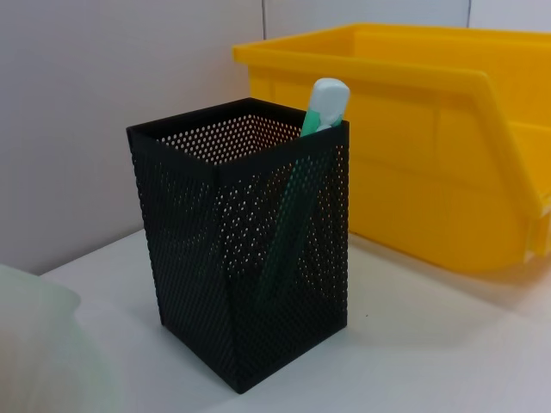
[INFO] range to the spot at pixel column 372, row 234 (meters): 0.343
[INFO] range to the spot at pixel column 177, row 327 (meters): 0.263
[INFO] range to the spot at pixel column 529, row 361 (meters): 0.244
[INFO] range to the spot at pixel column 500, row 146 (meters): 0.254
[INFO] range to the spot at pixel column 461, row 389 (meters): 0.232
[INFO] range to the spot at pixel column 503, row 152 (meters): 0.254
